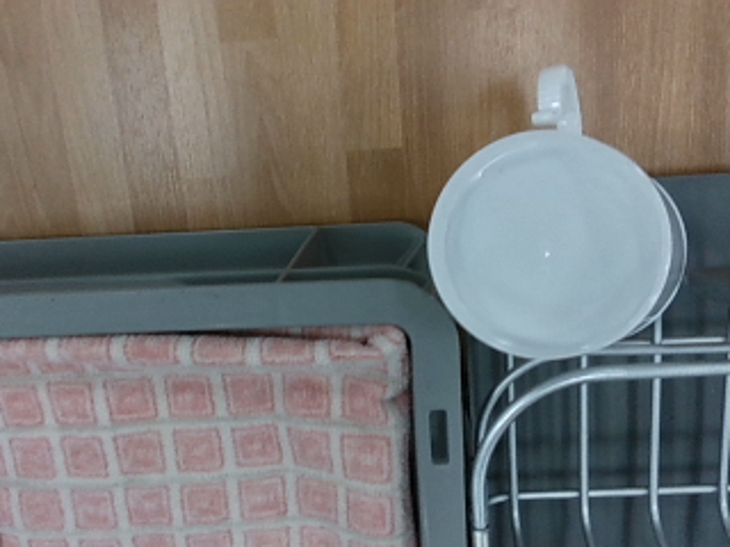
Input: What's the length of the vector from the point at <12, 317> to the point at <411, 436>, in mm? Leave out the unit.
Output: 143
Input: Find the distance between the mug at <555, 240> and the camera. Report lengths in mm. Leave out the unit.
Output: 200
Input: Which of the point at <12, 317> or the point at <471, 69> is the shorter distance from the camera?
Output: point at <12, 317>
Input: Going by depth from the camera, is the point at <589, 377> the nearer one relative to the point at <103, 265>? (yes/no)
Output: Yes
Input: From where the camera stands, is the point at <587, 142> or the point at <639, 144> closer?
Output: point at <587, 142>
Input: Could you estimate how far the point at <411, 436> is from the camera, in mm? Leave out the unit.
Output: 258
